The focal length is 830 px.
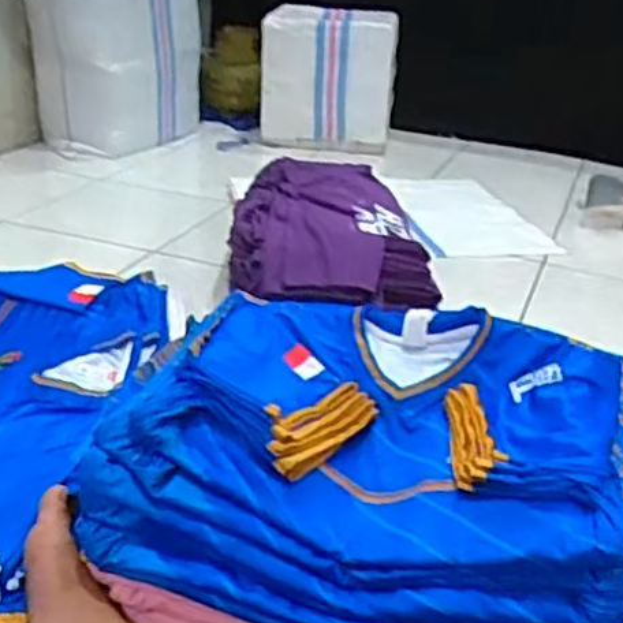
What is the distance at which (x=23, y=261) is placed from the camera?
74.94 inches

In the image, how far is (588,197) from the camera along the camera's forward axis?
7.832ft

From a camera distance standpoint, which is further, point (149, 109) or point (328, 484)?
point (149, 109)

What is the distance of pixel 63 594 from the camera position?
0.79 m

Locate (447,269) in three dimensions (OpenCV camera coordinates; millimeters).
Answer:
(321, -97, 1949)

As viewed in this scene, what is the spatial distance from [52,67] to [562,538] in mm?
2423

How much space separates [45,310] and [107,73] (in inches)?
64.26

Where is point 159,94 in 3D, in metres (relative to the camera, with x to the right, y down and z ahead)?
(-0.514, -0.729, 2.840)

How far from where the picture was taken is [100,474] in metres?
0.77

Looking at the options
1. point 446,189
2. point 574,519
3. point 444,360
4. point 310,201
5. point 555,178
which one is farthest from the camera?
point 555,178

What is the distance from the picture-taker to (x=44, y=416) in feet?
3.25

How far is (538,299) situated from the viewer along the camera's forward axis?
5.636 ft

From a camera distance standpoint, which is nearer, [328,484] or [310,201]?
[328,484]

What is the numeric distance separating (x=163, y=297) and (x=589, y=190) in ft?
5.11

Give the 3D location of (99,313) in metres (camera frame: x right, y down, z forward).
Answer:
(-0.331, 0.004, 1.297)

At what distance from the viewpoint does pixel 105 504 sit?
2.523 ft

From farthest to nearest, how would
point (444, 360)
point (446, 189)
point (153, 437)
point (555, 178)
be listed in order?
point (555, 178)
point (446, 189)
point (444, 360)
point (153, 437)

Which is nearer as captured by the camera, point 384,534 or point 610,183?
point 384,534

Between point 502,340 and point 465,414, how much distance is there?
0.370 feet

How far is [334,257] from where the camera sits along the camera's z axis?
1447 mm

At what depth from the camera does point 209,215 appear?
7.626 feet

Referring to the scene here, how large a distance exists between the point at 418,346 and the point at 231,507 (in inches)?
12.35

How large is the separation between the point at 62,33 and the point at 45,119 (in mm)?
274
